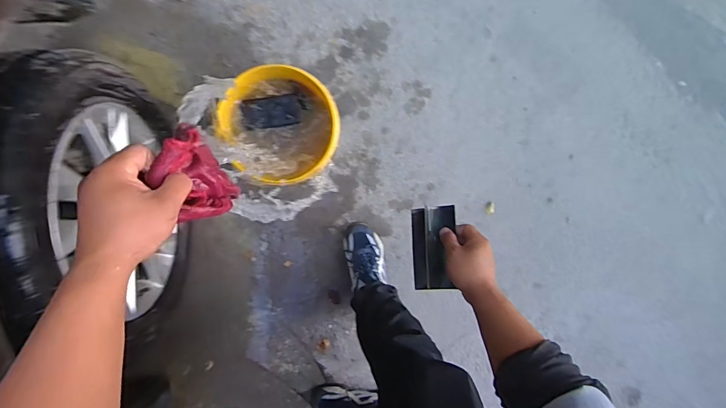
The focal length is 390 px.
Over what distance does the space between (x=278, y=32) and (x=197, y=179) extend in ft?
2.593

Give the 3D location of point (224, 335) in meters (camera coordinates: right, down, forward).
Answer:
(-0.411, 0.392, 1.164)

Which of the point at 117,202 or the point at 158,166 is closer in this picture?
the point at 117,202

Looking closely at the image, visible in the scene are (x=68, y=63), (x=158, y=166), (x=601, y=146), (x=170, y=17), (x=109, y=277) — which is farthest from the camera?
(x=601, y=146)

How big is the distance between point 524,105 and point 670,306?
81.1 cm

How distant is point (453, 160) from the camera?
115.6 centimetres

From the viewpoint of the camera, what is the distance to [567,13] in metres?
1.076

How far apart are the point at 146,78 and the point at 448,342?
3.858 feet

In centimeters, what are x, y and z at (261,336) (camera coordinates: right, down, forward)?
(-30.3, 39.7, 117.4)

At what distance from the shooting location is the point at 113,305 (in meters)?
0.328

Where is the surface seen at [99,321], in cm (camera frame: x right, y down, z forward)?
(-21.2, 9.5, 31.4)

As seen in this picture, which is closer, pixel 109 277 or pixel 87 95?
pixel 109 277

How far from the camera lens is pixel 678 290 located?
1253 mm

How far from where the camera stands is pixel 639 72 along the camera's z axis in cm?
112.5

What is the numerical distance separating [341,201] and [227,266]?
38.7 centimetres

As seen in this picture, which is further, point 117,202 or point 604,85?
point 604,85

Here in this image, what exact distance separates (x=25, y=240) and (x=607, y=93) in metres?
1.372

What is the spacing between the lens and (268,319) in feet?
3.826

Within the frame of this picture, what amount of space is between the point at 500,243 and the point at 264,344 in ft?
2.555

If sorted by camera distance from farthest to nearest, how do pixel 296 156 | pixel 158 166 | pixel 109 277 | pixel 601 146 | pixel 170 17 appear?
pixel 601 146 > pixel 170 17 > pixel 296 156 > pixel 158 166 > pixel 109 277

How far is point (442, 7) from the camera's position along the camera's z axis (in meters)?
1.085

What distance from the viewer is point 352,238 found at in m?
1.117

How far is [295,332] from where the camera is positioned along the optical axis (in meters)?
1.180
